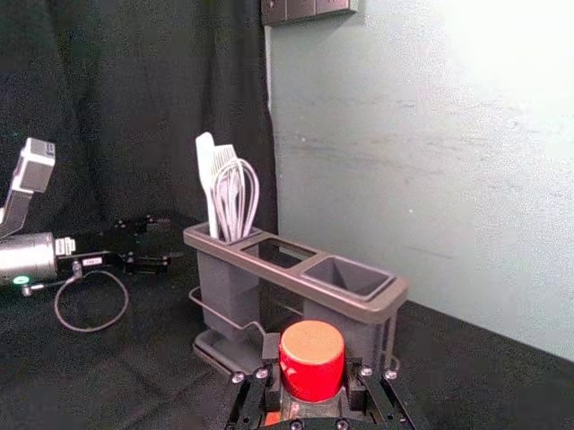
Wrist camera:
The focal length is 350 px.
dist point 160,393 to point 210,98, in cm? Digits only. 75.2
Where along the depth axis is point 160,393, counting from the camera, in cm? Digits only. 37.5
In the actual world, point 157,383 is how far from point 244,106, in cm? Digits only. 76.1
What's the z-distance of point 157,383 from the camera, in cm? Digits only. 38.7
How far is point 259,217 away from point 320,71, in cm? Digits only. 44.8
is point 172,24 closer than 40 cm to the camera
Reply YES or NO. NO
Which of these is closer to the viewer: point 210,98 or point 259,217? point 210,98
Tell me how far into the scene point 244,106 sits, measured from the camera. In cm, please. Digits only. 97.1
